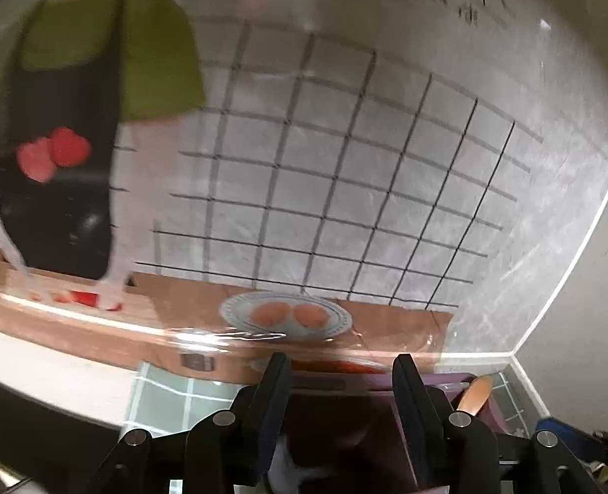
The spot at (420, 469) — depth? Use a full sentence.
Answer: The camera sees the spot at (420, 469) at a depth of 0.062 m.
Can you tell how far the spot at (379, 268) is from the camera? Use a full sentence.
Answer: From the viewpoint of this photo, the spot at (379, 268) is 0.244 m away.
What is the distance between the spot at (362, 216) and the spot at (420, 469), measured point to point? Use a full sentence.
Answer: Going straight from the spot at (362, 216) to the spot at (420, 469) covers 0.179 m.
